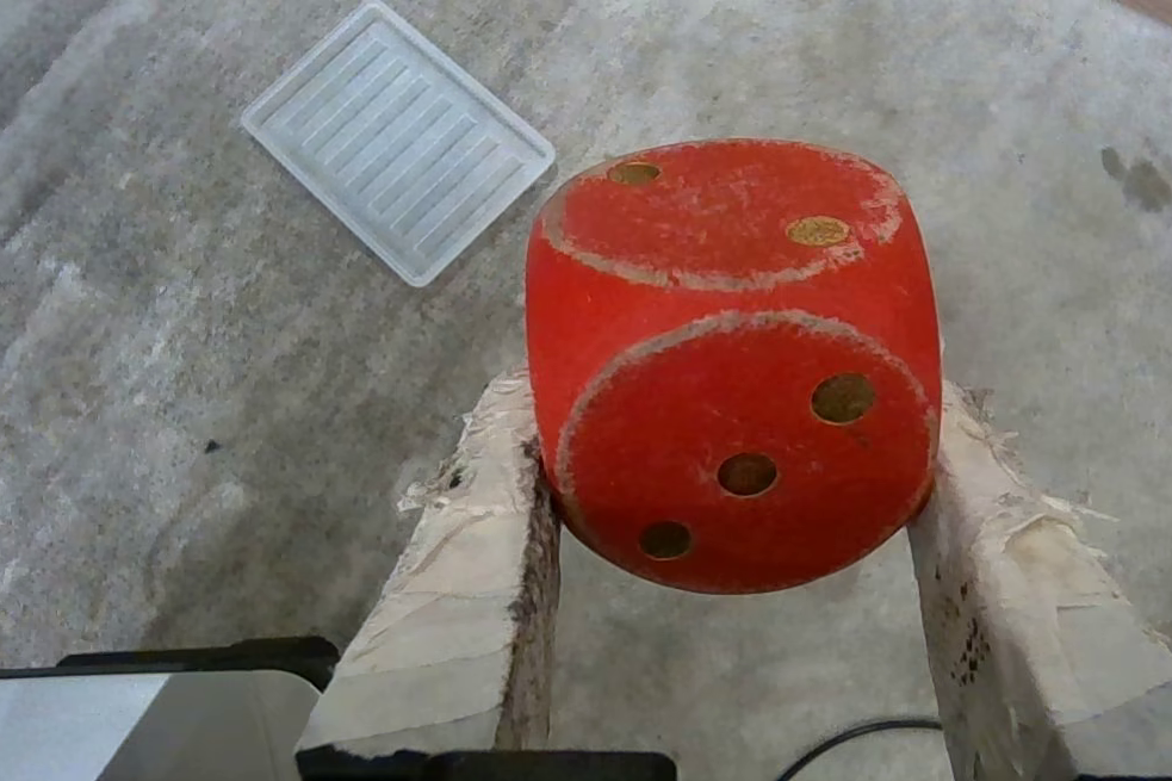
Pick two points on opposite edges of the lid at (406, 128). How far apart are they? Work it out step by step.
Actual size ≈ 18.6 cm
Endpoints: (329, 209), (463, 69)
Apparent size = √((463 - 329)² + (209 - 69)²) = 194 px
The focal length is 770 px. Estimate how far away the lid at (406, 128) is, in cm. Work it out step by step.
Distance = focal length · actual size / apparent size = 770 · 18.6 / 194 = 73.8 cm
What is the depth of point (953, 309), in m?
0.653
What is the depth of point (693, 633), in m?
0.616
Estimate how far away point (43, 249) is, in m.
0.733
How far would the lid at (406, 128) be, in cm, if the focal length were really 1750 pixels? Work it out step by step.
Distance = focal length · actual size / apparent size = 1750 · 18.6 / 194 = 167.8 cm
